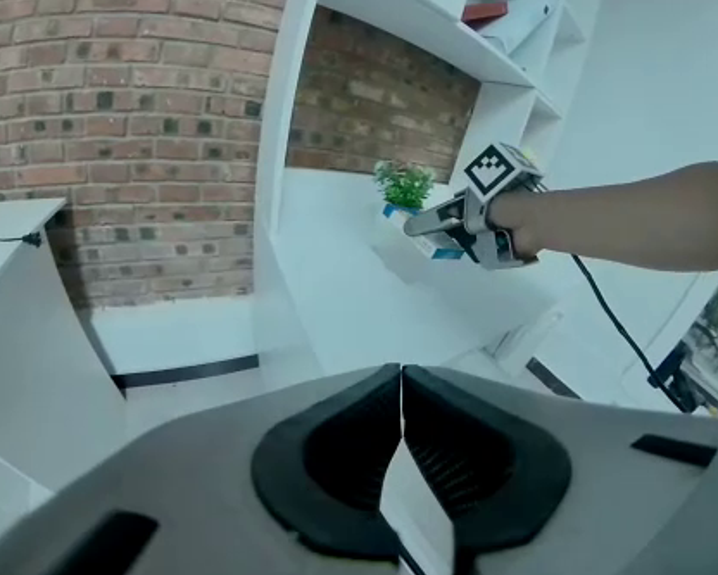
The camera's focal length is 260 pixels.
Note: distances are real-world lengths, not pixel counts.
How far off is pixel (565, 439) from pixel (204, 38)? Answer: 82.5 centimetres
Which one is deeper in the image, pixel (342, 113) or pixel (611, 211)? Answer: Pixel (342, 113)
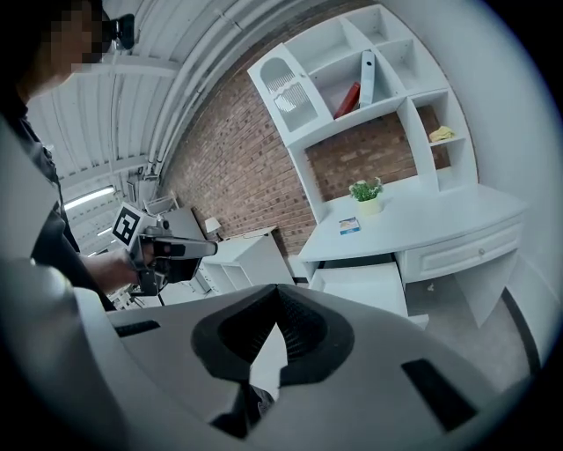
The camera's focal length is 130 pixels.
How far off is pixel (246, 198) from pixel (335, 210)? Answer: 95.3 centimetres
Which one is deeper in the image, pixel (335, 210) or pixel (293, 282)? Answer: Pixel (293, 282)
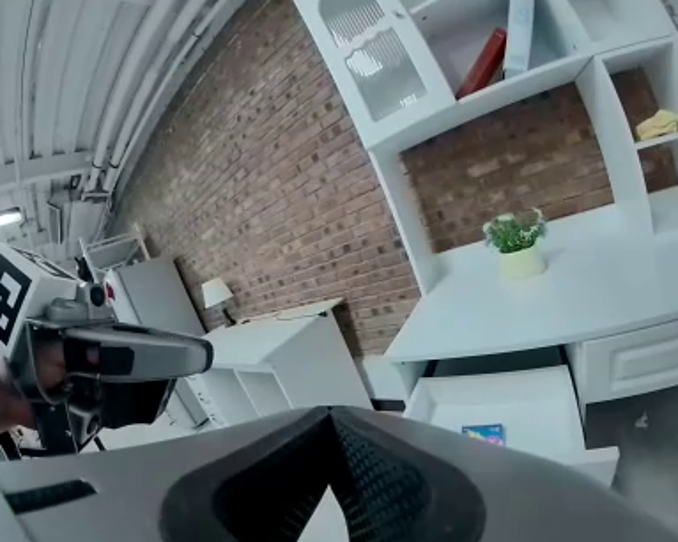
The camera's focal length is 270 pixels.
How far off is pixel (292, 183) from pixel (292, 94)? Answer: 45.8 centimetres
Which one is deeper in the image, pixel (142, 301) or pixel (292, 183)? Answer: Pixel (142, 301)
